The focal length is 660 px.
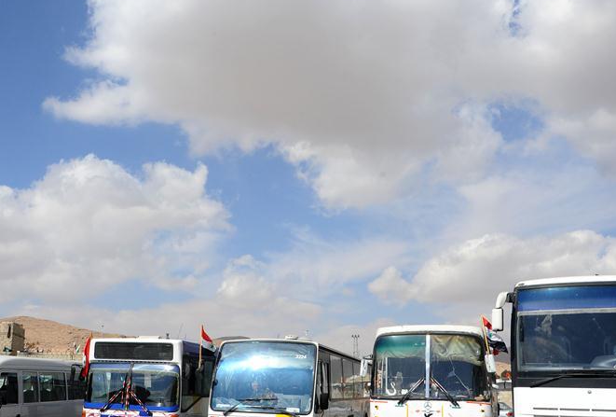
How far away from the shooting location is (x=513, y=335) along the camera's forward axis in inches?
448

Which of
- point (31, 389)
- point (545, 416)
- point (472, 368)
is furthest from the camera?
point (31, 389)

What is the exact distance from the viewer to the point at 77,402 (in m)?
18.8

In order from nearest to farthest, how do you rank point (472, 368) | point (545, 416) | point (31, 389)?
point (545, 416), point (472, 368), point (31, 389)

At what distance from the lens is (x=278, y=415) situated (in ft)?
46.3

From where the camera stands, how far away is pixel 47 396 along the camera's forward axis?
1707 cm

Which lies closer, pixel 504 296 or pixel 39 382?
pixel 504 296

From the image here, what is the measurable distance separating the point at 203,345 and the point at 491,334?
700 cm

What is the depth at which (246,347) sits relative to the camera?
1518 centimetres

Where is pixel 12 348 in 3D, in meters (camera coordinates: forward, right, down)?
(53.23, -24.05, 11.40)

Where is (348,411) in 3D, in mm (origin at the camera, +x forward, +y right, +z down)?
(17822, 1087, 5524)

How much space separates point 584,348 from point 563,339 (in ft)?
1.16

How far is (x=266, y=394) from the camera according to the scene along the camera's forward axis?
14457 millimetres

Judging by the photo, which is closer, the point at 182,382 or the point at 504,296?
the point at 504,296

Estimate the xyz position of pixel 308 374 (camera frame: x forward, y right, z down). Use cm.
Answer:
(1464, 0, 370)

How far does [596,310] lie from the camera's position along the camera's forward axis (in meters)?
11.0

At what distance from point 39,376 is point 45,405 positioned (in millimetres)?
779

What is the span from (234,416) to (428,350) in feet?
14.6

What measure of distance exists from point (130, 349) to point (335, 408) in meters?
5.14

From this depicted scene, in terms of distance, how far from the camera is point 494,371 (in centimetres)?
1344

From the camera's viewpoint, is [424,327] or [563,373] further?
[424,327]

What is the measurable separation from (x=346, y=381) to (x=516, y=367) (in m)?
7.63

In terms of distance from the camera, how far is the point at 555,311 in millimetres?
11192
